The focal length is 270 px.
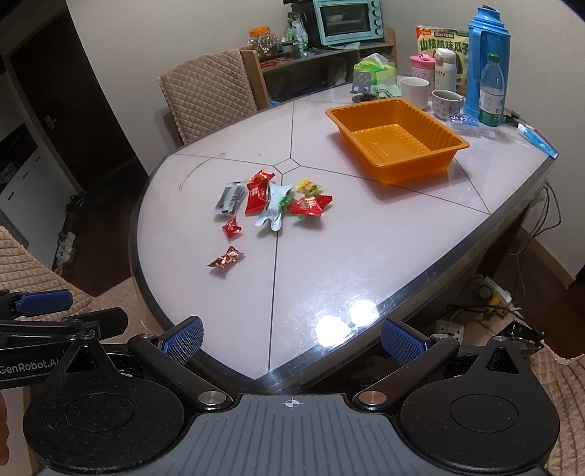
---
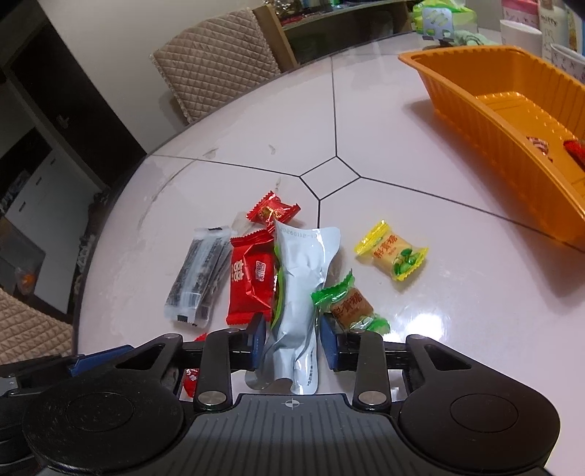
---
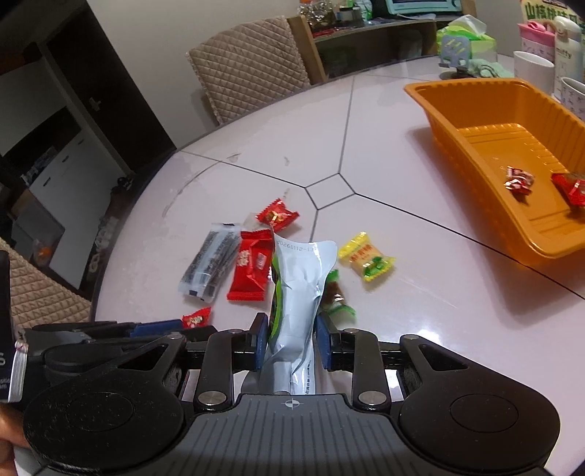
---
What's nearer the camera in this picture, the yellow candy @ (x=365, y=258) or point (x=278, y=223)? yellow candy @ (x=365, y=258)
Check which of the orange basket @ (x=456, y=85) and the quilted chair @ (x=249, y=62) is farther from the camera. quilted chair
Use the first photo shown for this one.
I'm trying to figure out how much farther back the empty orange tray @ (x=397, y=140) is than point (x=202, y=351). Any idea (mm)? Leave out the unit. 217
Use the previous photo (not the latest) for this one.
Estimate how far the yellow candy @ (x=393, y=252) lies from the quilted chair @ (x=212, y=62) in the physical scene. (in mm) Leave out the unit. 1069
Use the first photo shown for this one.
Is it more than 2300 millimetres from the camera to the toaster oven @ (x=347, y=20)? Nope.
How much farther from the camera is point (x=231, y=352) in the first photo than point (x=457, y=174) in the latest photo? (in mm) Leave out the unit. 88
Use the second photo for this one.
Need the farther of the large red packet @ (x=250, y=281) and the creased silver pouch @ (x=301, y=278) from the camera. large red packet
